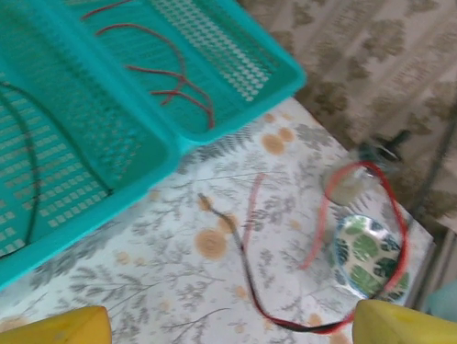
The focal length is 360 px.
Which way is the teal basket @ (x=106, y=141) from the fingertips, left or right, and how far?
left 13.4 centimetres
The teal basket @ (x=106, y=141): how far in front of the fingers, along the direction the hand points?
31.0 centimetres
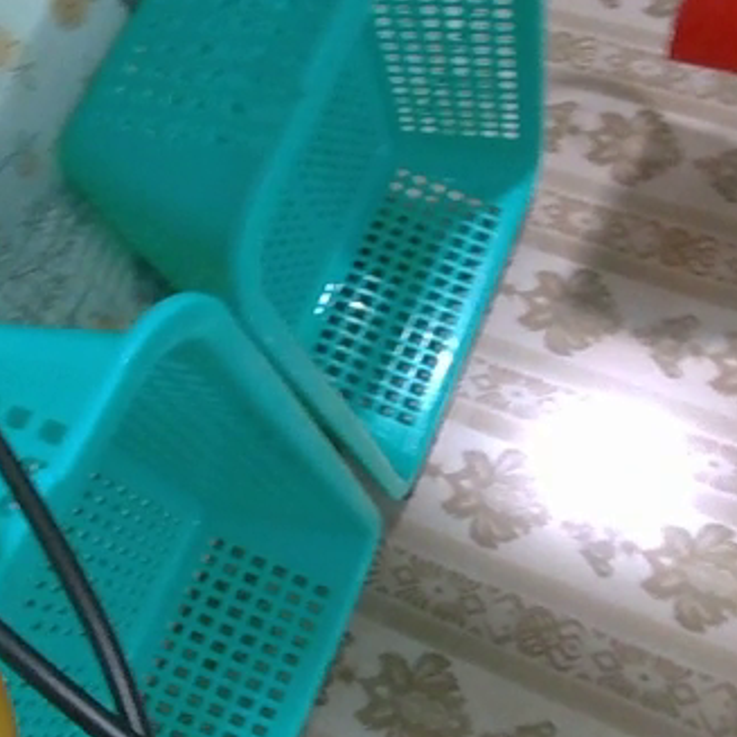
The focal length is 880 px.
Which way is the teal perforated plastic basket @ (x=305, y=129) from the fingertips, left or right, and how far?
left 2.1 centimetres
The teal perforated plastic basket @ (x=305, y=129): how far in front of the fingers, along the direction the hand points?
19.5 centimetres
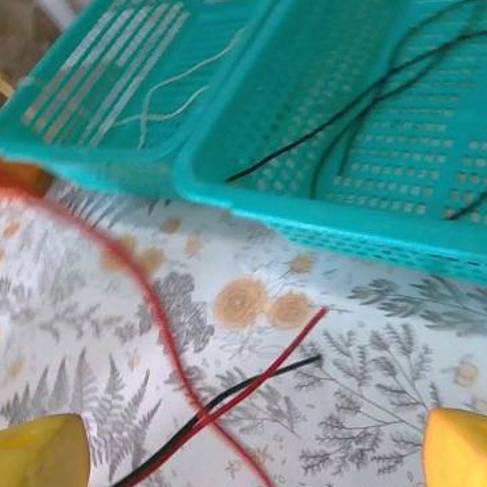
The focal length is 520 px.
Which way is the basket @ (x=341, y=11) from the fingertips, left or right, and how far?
right 7.8 centimetres
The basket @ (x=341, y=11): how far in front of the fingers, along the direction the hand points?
39.5 centimetres
